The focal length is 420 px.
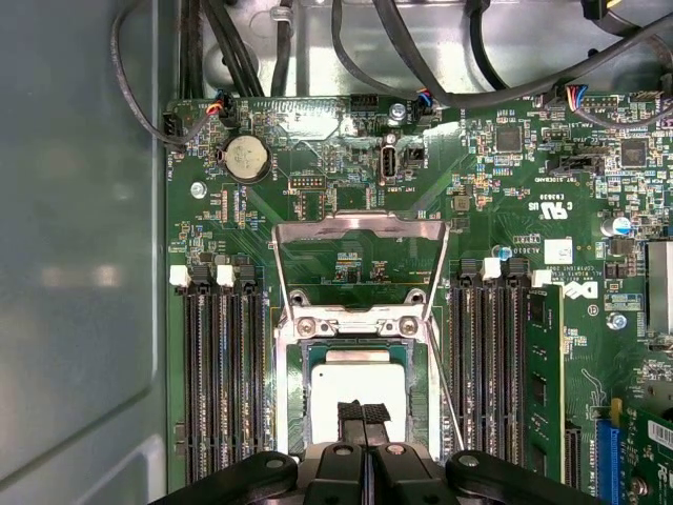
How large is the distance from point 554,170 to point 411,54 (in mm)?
91

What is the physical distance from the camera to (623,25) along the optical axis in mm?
176

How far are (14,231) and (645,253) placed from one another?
244mm

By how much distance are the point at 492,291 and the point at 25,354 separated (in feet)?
0.57

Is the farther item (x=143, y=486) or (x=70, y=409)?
(x=143, y=486)

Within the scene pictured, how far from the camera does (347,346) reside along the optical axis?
0.622ft

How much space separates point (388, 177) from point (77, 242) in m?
0.12

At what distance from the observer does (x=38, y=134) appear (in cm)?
12.0

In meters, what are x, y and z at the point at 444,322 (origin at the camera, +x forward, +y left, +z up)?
(0.193, -0.050, -0.030)

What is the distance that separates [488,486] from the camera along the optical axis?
96 mm

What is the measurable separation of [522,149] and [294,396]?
157 mm

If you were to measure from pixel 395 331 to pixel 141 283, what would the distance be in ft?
0.38

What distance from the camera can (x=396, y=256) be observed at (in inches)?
7.67

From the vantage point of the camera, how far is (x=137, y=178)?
17.7 centimetres

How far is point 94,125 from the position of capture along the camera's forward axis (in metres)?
0.15

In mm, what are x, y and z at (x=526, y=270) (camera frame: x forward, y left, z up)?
(186, -85, -6)

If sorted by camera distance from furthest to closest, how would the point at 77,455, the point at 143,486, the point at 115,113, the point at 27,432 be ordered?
the point at 143,486 > the point at 115,113 > the point at 77,455 > the point at 27,432

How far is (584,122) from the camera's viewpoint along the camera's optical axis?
193 mm

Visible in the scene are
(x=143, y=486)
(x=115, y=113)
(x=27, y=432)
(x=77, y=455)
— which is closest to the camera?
(x=27, y=432)

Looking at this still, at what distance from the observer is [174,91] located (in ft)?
0.68

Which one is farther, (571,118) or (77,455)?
(571,118)

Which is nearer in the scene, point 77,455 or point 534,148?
point 77,455

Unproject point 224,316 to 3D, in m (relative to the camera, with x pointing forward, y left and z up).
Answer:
(0.193, 0.052, -0.027)
